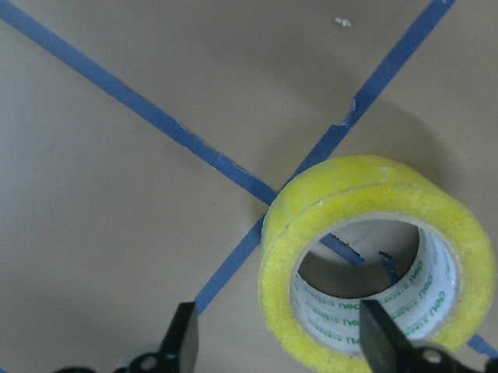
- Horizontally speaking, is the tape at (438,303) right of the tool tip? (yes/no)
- Yes
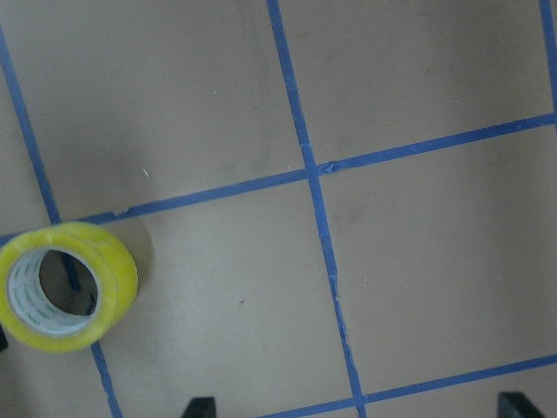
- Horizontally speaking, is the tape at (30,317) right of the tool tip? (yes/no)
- No
